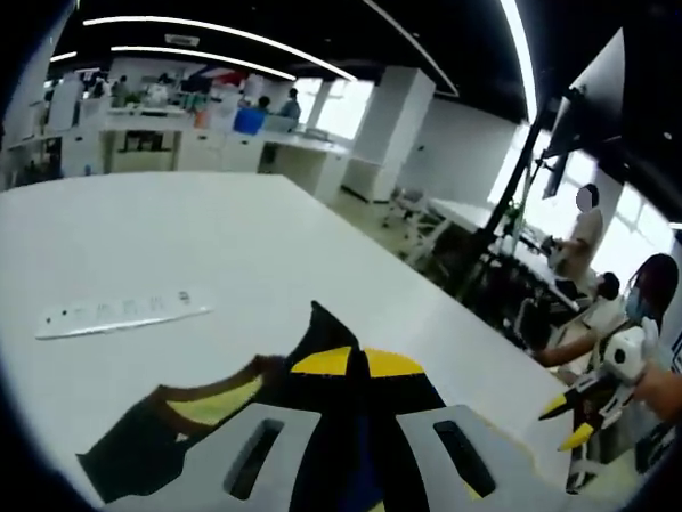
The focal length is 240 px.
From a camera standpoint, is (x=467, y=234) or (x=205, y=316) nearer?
(x=205, y=316)

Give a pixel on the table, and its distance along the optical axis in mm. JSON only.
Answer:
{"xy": [210, 241], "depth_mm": 391}

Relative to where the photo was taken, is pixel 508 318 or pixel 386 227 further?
pixel 386 227

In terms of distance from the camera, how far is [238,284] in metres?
0.332

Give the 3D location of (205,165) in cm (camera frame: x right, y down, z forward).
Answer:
(-115.3, -74.2, 171.6)

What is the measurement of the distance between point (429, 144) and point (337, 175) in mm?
2334

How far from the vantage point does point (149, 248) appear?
0.311m

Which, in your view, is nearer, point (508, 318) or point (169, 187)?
point (169, 187)

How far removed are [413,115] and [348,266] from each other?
12.656 feet

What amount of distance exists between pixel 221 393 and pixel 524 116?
4798 mm

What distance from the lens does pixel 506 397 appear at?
0.268 metres

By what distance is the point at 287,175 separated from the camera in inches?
115.93

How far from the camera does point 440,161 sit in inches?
153.07

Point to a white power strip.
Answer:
(119, 317)

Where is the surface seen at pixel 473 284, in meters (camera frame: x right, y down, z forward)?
(1.022, 0.228, 1.668)

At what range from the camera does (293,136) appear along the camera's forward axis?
9.960ft

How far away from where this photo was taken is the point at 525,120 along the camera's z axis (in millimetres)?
2733

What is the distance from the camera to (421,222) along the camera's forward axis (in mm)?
2377

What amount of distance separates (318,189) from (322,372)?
2746 millimetres
